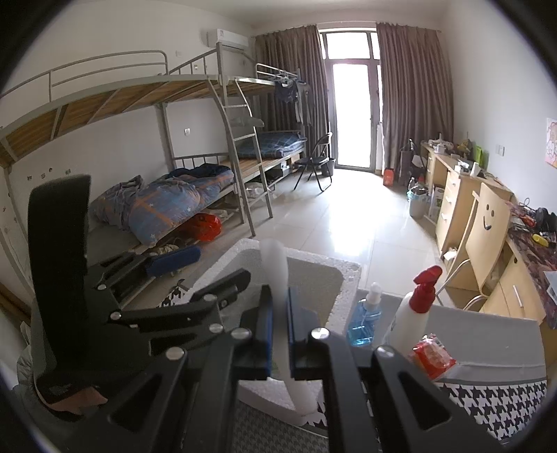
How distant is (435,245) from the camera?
1.585 metres

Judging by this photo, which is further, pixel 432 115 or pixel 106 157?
pixel 432 115

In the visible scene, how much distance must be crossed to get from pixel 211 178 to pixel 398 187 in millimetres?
2522

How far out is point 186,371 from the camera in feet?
0.196

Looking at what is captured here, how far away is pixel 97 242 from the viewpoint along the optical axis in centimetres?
124.3

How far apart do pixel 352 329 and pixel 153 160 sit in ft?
8.164

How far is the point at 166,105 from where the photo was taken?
6.129 feet

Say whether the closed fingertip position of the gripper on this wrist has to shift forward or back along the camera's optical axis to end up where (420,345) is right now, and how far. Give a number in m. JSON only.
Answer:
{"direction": "forward", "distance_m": 0.126}

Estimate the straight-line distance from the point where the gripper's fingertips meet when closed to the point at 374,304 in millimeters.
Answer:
181

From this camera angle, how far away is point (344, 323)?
0.172m

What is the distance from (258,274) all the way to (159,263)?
0.146 m

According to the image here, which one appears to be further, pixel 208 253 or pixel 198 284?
pixel 208 253

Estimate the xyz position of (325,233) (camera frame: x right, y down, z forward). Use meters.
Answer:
(0.430, -0.036, 1.921)

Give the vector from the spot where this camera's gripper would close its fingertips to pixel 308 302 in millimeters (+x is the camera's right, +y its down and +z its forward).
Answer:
(38, 48, 139)

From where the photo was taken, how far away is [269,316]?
9.1 centimetres

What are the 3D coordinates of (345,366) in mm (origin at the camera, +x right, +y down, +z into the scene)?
(22, 41, 57)

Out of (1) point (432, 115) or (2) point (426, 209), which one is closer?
(2) point (426, 209)

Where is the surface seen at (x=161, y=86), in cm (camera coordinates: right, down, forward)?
(-85.4, -109.9, 108.2)

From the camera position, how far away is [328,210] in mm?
2279

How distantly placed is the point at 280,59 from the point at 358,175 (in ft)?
7.964

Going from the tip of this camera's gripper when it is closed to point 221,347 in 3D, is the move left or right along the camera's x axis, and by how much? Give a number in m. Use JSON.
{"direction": "left", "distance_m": 0.022}

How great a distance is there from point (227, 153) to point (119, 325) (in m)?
2.101

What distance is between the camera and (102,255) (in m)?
1.082

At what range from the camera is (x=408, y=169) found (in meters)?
2.458

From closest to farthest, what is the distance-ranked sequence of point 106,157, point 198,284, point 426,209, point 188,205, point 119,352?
point 119,352 → point 198,284 → point 188,205 → point 106,157 → point 426,209

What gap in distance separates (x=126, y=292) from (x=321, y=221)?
6.717 feet

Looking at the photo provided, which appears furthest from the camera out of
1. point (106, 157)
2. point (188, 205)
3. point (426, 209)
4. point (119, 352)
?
point (426, 209)
